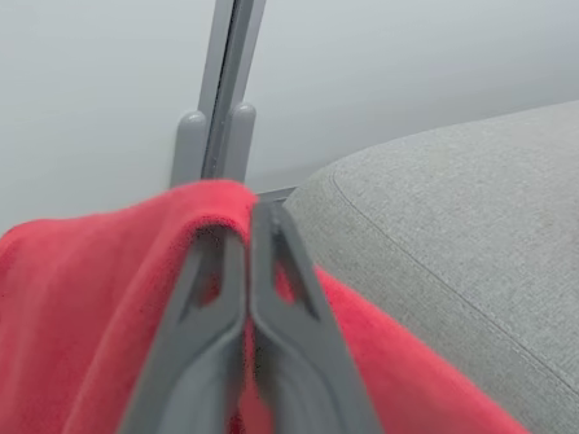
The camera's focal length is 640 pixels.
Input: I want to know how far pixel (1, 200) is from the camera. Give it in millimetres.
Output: Approx. 674 mm.
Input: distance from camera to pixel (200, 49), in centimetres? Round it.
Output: Approx. 73 cm.
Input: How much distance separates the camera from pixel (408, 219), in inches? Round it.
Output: Approx. 20 in.
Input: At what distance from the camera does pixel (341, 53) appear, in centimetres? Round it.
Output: Approx. 89 cm.
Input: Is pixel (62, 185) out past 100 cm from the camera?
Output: No.
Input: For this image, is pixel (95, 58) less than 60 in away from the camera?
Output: Yes.
